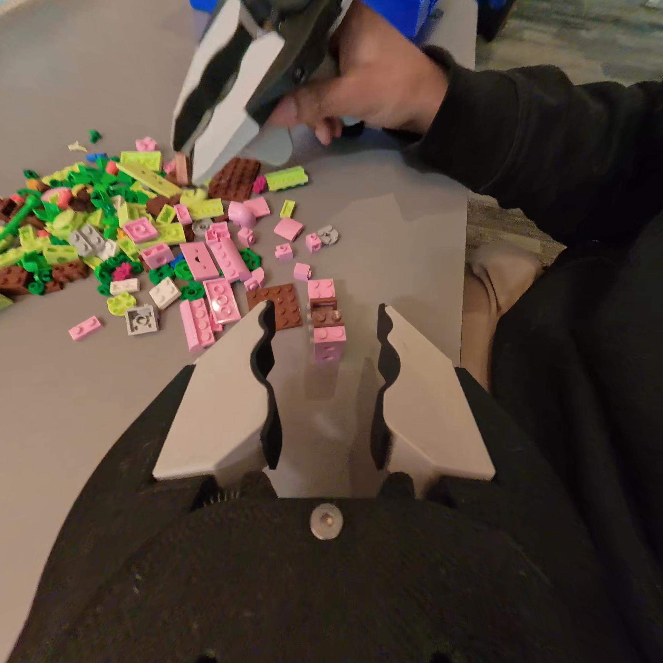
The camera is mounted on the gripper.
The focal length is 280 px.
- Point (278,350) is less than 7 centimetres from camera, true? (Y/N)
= N
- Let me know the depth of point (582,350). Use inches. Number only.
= 7.2
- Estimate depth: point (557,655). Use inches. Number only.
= 1.5
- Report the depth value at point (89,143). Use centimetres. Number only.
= 24.0
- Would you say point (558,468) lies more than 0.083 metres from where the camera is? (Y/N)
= Y
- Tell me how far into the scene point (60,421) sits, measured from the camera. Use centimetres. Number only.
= 15.0
